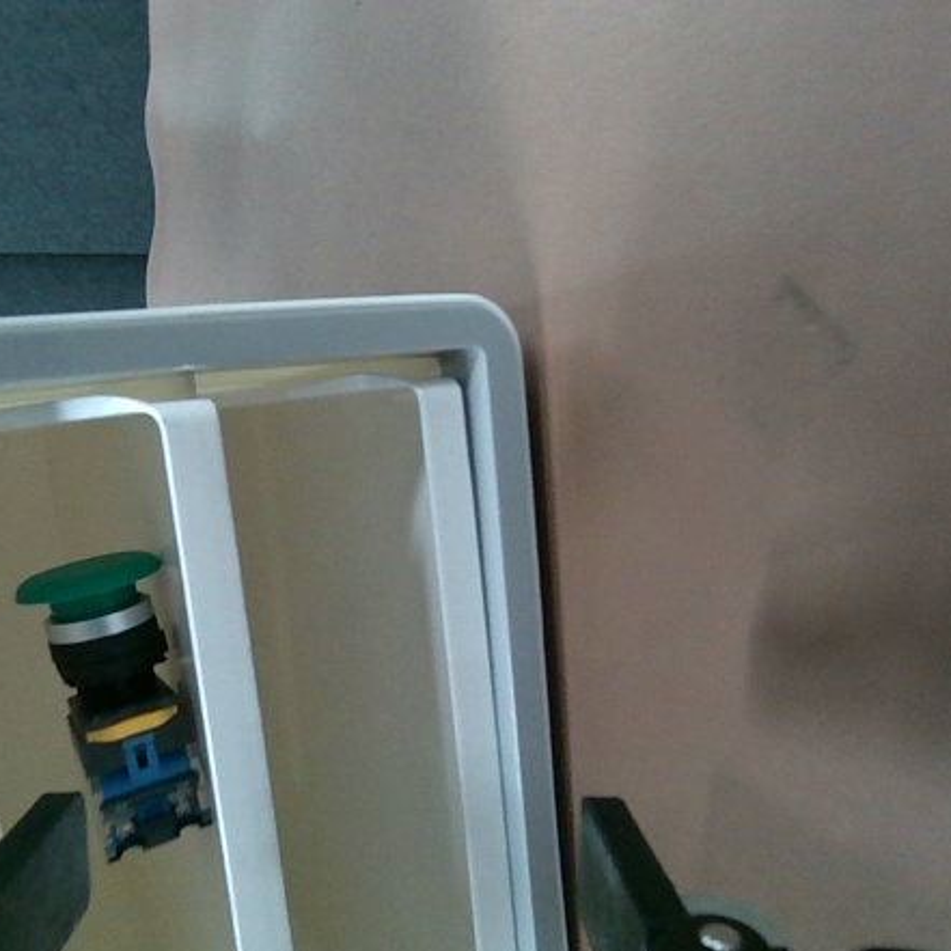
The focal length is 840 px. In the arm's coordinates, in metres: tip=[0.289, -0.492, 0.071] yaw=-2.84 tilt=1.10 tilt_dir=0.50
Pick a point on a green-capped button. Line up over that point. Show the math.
Green-capped button: pixel (89, 587)
Spot straight below the gripper: (636, 741)
Gap right in the picture: about -0.088 m
Gap up in the picture: about 0.033 m
Picture right, in the arm's axes = (cos(yaw), sin(yaw)) = (cos(-2.84), sin(-2.84)) = (-0.955, -0.297)
Picture up, in the arm's axes = (-sin(yaw), cos(yaw)) = (0.297, -0.955)
Move = gap right * picture right + gap up * picture up = -0.088 * (-0.955, -0.297) + 0.033 * (0.297, -0.955) = (0.094, -0.005) m
Target = tip + move = (0.289, -0.492) + (0.094, -0.005) = (0.383, -0.497) m
Length of the move = sqrt(0.094^2 + (-0.005)^2) = 0.094 m
Lined up already (within 0.02 m)? 0.094 >= 0.02, so no
